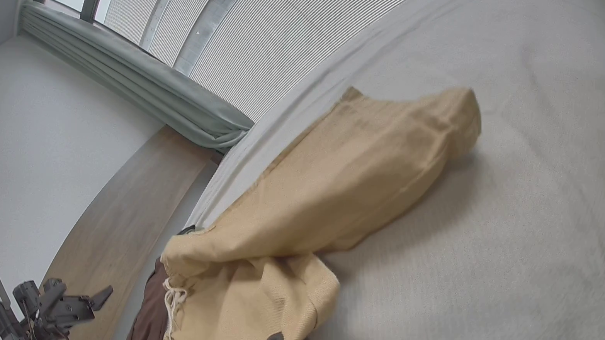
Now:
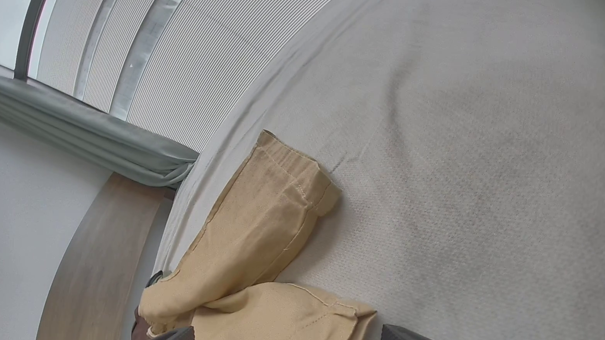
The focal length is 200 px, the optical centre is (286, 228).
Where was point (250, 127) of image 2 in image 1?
[326, 91]
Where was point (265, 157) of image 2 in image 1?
[351, 112]
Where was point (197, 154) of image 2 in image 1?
[253, 123]
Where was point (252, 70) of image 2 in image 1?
[326, 48]
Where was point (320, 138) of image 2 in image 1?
[435, 92]
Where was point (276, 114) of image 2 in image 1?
[364, 77]
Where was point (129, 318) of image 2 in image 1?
[148, 267]
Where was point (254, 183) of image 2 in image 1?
[334, 136]
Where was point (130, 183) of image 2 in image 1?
[180, 138]
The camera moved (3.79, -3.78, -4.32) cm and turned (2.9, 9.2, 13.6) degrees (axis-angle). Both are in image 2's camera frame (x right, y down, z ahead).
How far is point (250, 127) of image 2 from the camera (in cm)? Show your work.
Same point in image 1: (326, 91)
Lens distortion: too large to triangulate
Estimated depth ~ 40.5 cm
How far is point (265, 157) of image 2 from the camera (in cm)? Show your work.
Same point in image 1: (351, 112)
Lens distortion: too large to triangulate
Estimated depth ~ 26.1 cm
